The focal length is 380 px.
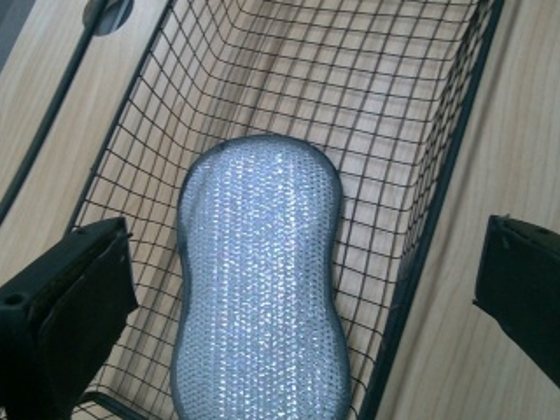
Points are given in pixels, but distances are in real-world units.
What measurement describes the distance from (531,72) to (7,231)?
0.365m

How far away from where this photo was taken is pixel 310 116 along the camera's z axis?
237 mm

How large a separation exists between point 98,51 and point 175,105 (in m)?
0.092

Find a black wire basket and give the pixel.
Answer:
(436, 175)

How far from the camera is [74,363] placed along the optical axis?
66 millimetres

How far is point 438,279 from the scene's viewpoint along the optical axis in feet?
0.655

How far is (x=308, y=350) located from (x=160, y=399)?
10.4 centimetres

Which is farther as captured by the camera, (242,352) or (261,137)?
(261,137)

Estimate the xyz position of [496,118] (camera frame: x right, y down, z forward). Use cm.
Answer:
(11.6, -5.0, 20.9)

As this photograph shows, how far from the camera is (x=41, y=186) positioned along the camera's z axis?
282mm

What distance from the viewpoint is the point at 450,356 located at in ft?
0.628

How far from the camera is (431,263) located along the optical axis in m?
0.202

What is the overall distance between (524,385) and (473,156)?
0.115m

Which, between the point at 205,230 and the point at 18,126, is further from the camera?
the point at 18,126

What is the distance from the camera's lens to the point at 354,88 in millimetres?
233

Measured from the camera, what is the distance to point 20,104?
0.306 m

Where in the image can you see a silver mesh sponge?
(259, 282)

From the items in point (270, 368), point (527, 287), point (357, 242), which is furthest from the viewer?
point (357, 242)

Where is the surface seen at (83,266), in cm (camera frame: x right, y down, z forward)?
(-3.8, 1.1, 7.1)
